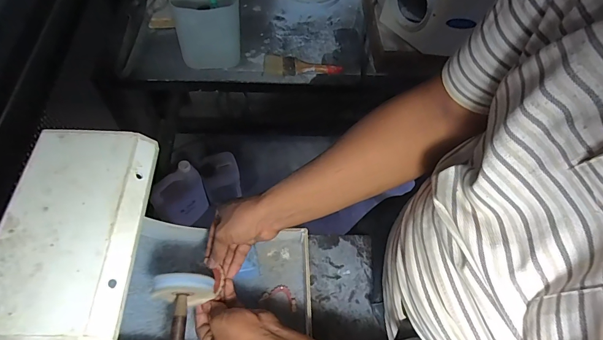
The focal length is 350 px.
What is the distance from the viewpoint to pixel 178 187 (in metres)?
1.17

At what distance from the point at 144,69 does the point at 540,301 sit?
2.739 ft

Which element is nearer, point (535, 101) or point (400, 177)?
point (535, 101)

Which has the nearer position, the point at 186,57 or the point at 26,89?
the point at 26,89

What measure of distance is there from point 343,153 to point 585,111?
0.25 meters

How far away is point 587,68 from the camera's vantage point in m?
0.21

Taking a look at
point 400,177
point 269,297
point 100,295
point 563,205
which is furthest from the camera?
point 269,297

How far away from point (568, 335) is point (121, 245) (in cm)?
32.7

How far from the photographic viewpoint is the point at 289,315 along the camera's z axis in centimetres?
57.5

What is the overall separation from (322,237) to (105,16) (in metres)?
0.78

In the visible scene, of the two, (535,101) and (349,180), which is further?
(349,180)

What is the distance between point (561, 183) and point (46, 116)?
2.727 feet

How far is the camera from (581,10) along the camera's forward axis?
0.23 m

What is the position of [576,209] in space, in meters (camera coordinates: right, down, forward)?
(0.180, 0.025, 0.240)

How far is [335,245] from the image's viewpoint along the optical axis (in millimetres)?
660

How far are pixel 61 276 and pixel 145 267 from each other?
1.059ft

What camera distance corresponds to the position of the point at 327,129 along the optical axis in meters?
1.50

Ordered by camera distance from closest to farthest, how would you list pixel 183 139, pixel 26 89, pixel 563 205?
pixel 563 205
pixel 26 89
pixel 183 139

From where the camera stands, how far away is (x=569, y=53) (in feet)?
0.72

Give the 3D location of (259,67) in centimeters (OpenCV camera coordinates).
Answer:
(-11.0, -26.2, 88.9)

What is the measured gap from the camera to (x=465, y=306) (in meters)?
0.32

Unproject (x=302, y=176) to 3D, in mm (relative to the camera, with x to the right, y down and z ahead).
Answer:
(1, 8, 454)

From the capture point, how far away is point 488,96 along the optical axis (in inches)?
13.71
